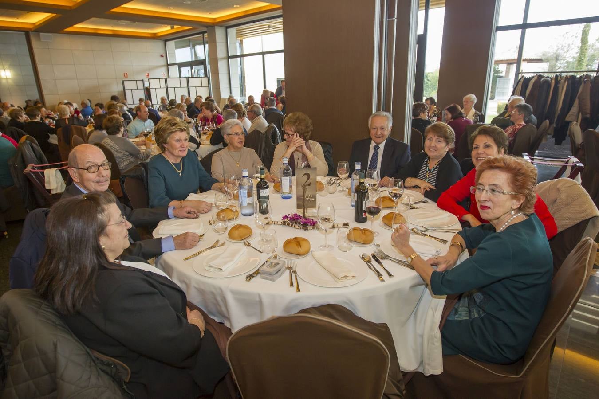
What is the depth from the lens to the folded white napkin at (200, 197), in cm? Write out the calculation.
Opposite edges: (188, 195), (215, 198)
Physical size parallel to the image plane ≈ 22.0 cm
Size in pixels = √((215 - 188)² + (198 - 195)²) = 27 px
Focal length ≈ 340 px
Distance = focal length · physical size / size in pixels = 340 · 22.0 / 27 = 277.0 cm
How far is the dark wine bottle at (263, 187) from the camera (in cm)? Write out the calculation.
Opposite edges: (263, 166), (262, 215)
Physical size parallel to the image plane ≈ 32.3 cm
Size in pixels = √((263 - 262)² + (215 - 166)²) = 49 px
Distance = focal length · physical size / size in pixels = 340 · 32.3 / 49 = 224.1 cm
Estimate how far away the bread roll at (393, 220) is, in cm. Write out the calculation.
Opposite edges: (382, 222), (403, 216)
Physical size parallel to the image plane ≈ 13.6 cm
Size in pixels = √((403 - 382)² + (222 - 216)²) = 22 px
Distance = focal length · physical size / size in pixels = 340 · 13.6 / 22 = 210.2 cm
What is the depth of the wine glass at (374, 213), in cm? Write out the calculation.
Opposite edges: (373, 190), (373, 233)
Physical size parallel to the image plane ≈ 24.1 cm
Size in pixels = 233 - 190 = 43 px
Distance = focal length · physical size / size in pixels = 340 · 24.1 / 43 = 190.6 cm
